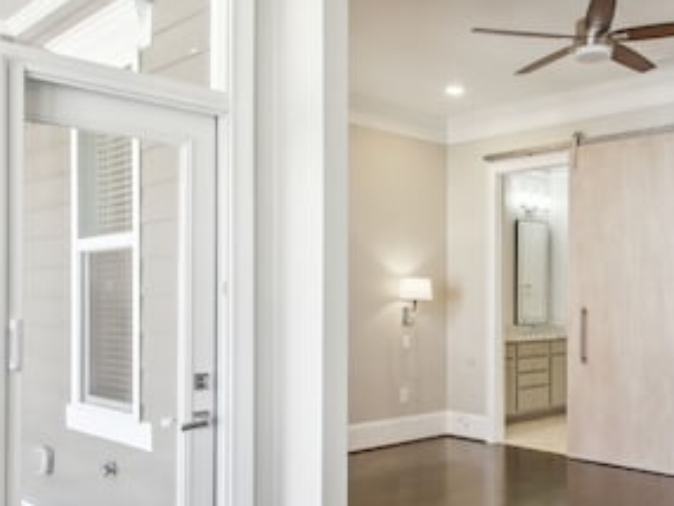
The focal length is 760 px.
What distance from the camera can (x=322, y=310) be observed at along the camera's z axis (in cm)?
279

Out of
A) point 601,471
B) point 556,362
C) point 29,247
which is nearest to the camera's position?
point 29,247

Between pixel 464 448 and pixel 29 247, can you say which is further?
pixel 464 448

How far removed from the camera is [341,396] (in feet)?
9.33

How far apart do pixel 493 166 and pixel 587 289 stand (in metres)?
1.47

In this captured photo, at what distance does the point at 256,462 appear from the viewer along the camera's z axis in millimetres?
2900

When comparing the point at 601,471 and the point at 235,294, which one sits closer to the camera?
the point at 235,294

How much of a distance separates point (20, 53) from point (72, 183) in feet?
1.46

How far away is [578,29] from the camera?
3.86 m

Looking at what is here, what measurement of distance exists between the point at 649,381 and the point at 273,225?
366cm

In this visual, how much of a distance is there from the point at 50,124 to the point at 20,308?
0.60 meters

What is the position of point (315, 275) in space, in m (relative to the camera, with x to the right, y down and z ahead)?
(-0.07, 0.09, 2.82)

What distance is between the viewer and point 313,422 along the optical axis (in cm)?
279

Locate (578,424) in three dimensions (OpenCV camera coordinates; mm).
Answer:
(1949, 1385, 5810)

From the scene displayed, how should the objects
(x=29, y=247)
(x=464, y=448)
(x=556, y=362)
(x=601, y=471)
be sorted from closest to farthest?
(x=29, y=247) < (x=601, y=471) < (x=464, y=448) < (x=556, y=362)

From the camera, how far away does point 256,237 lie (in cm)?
296

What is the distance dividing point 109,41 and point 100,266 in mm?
818

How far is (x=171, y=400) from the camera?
9.22ft

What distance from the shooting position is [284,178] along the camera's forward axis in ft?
9.83

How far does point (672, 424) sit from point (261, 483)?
3.59m

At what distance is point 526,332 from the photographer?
8.26m

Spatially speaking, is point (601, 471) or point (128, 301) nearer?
point (128, 301)

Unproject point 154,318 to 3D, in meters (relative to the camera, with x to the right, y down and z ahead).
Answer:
(-0.64, 0.24, 2.84)
